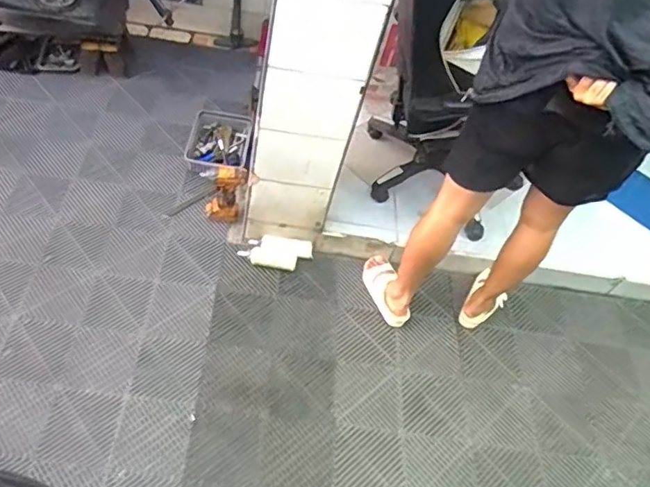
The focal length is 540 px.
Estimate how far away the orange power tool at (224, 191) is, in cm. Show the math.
Opposite edges: (232, 166), (219, 222)
Real size across the view ≈ 19.5 cm
Apparent size = sqrt((232 - 219)^2 + (222 - 166)^2) = 57 px
Depth = focal length * real size / apparent size = 540 * 19.5 / 57 = 184.7 cm
